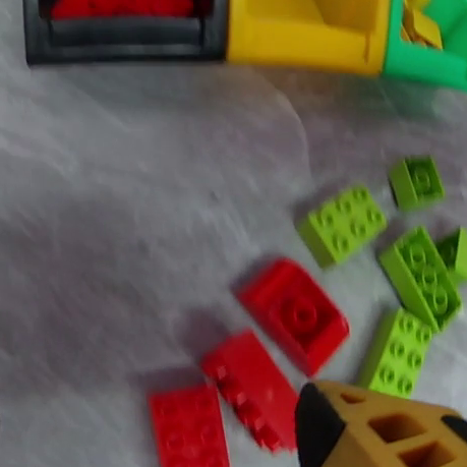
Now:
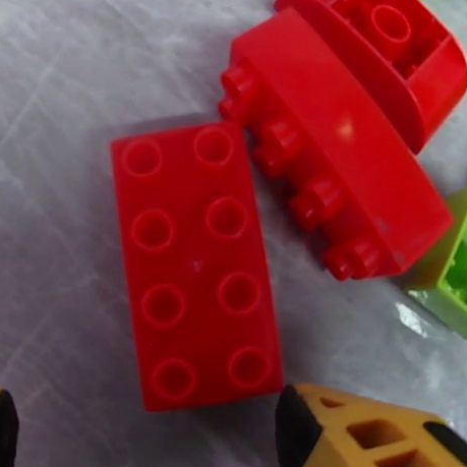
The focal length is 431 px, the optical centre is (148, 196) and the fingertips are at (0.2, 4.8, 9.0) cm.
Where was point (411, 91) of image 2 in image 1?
[308, 360]
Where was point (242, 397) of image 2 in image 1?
out of view
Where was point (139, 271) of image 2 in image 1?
[169, 460]
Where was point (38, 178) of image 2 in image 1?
[97, 401]
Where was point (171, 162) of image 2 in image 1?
[184, 410]
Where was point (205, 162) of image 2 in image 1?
[200, 410]
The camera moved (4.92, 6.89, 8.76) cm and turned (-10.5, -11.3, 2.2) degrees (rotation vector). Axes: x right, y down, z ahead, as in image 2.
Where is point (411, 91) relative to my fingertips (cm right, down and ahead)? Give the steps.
Match in image 1: (308, 360)
Lens distortion: too large to triangulate
Estimated depth ~ 9.2 cm
Right of the camera ~ 6.8 cm
Down from the camera ~ -2.7 cm
From the fingertips = (right, down, depth) - fingertips = (6.8, -2.7, 9.2) - (0.2, 4.8, 9.0) = (6.6, -7.5, 0.2) cm
Would closing now pinch that exact spot? no
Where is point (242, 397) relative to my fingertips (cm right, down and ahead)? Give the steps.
Match in image 1: out of view, so can't triangulate
Estimated depth ~ 8.2 cm
Right of the camera ~ 2.0 cm
Down from the camera ~ 4.3 cm
From the fingertips = (right, down, depth) - fingertips = (2.0, 4.3, 8.2) - (0.2, 4.8, 9.0) = (1.8, -0.5, -0.8) cm
Would closing now pinch that exact spot? yes
